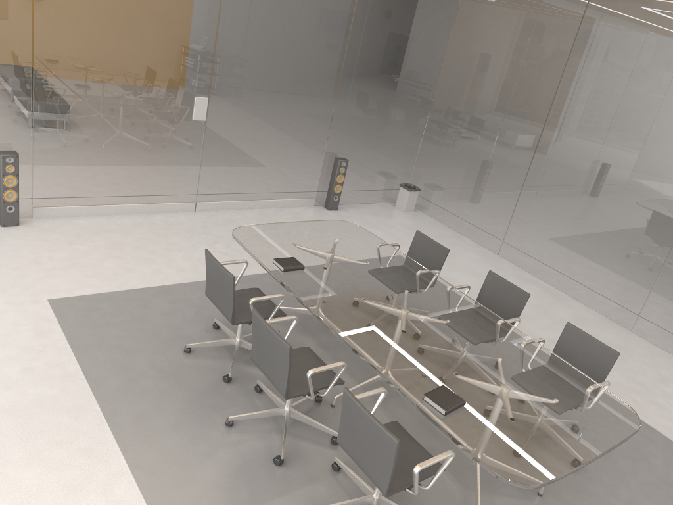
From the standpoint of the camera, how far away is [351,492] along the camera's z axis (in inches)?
134

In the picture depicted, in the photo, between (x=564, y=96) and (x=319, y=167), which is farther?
(x=319, y=167)

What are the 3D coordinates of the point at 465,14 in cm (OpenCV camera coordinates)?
(171, -315, 771)

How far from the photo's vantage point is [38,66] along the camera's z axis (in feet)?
17.0

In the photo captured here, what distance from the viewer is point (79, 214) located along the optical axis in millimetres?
5995

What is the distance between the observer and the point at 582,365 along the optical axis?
4.17 meters

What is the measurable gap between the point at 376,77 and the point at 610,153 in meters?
2.97

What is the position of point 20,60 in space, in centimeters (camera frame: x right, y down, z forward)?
(-276, -168, 510)

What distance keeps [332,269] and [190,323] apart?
4.06ft

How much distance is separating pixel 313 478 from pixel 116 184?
3.98 metres

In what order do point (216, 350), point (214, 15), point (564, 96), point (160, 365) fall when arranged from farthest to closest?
point (564, 96) > point (214, 15) > point (216, 350) > point (160, 365)

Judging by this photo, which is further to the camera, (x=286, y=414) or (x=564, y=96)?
(x=564, y=96)

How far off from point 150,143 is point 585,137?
15.7 ft

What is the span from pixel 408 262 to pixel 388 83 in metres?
3.62

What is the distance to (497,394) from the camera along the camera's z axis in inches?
132

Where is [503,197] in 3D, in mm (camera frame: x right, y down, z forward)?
(2139, -705, 7484)

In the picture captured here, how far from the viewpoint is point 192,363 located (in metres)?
4.19

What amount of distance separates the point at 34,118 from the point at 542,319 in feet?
17.6

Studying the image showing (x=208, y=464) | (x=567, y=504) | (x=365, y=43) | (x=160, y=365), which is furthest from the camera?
(x=365, y=43)

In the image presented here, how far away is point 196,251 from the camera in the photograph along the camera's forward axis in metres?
5.85

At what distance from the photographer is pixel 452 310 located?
13.9 ft

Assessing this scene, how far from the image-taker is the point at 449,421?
3.03m

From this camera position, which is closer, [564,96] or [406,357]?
[406,357]
